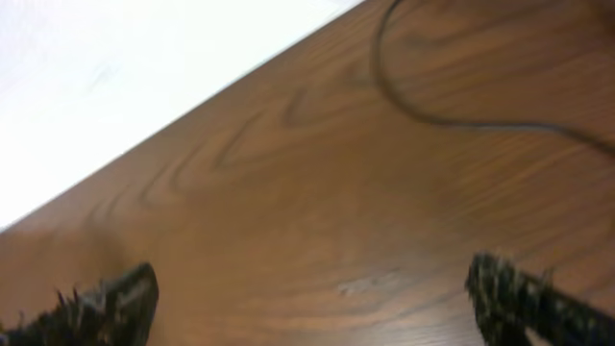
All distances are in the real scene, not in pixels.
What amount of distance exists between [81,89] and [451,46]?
1.480 feet

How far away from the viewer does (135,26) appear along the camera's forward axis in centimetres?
32.8

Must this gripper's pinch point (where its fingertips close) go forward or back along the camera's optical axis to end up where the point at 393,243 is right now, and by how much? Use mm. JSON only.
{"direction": "forward", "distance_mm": 228}

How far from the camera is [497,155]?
280 millimetres

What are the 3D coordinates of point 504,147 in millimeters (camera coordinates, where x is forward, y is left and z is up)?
(277, -179, 21)

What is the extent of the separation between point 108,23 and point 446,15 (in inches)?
13.53

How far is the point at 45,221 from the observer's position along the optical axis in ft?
2.457

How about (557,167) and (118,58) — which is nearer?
(557,167)

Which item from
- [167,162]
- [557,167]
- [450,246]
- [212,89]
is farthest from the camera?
[167,162]

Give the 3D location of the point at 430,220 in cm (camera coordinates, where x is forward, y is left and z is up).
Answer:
(30.5, -12.4, -4.8)

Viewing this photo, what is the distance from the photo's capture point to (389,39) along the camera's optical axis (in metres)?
0.338

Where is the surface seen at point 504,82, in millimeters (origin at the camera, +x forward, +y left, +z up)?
(280, -182, 81)

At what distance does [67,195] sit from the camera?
27.50 inches

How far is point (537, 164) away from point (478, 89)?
8.4 cm

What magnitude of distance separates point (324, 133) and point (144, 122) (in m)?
0.331

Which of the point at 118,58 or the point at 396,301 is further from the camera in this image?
the point at 118,58

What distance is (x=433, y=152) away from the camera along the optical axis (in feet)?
1.009

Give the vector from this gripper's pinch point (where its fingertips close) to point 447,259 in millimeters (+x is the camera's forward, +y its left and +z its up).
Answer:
(201, -136, -49)

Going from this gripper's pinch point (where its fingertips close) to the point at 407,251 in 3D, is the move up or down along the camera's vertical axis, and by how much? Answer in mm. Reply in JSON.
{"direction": "down", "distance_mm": 46}

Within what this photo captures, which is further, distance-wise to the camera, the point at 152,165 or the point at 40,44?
the point at 152,165

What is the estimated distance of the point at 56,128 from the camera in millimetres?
479

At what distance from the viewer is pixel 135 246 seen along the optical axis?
21.74 inches

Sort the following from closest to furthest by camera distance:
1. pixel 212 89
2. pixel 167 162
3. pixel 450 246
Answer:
pixel 450 246
pixel 212 89
pixel 167 162

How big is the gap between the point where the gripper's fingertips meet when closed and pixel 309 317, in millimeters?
305

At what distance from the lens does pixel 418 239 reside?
1.017ft

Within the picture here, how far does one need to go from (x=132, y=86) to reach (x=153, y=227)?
0.780 feet

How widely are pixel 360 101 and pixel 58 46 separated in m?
0.331
